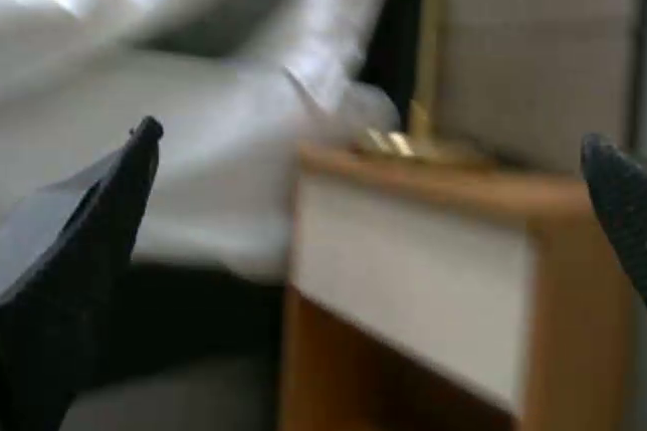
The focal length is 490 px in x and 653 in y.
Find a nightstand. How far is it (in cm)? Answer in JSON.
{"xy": [459, 330], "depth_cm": 54.5}
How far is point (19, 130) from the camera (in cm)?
54.3
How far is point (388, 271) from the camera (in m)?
0.624
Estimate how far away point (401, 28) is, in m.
0.998
